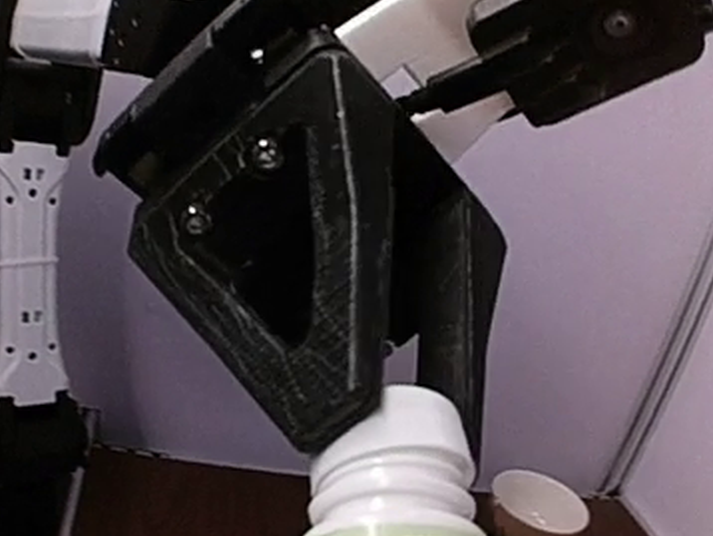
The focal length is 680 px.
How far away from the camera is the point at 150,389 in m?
0.73

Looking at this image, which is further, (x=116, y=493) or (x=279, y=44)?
(x=116, y=493)

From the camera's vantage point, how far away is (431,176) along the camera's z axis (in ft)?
0.51

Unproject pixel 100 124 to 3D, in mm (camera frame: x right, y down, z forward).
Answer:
(-250, -142, 621)

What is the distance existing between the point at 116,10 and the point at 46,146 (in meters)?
0.21

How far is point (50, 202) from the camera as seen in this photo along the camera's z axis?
18.34 inches

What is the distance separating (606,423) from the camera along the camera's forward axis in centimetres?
89.7

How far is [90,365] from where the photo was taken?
705mm

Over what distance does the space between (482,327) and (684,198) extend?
785mm

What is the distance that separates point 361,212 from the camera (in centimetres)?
11.5

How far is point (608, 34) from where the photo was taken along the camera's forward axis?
0.14 m

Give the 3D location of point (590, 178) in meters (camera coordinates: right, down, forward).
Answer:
(0.276, -0.109, 0.766)

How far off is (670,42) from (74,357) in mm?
696

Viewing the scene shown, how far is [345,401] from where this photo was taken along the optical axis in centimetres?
9.8

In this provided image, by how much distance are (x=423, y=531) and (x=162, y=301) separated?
2.160 feet

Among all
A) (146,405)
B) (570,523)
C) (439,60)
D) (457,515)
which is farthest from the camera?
(146,405)

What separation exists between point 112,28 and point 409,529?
0.900 feet

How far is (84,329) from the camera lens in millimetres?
692

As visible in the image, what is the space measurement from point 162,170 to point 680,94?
0.77 metres

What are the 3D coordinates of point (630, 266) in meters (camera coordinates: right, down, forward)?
(0.351, -0.006, 0.821)

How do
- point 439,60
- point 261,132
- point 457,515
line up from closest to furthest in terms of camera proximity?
point 457,515, point 261,132, point 439,60

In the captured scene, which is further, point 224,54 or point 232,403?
point 232,403

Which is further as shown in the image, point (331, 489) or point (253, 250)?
point (253, 250)
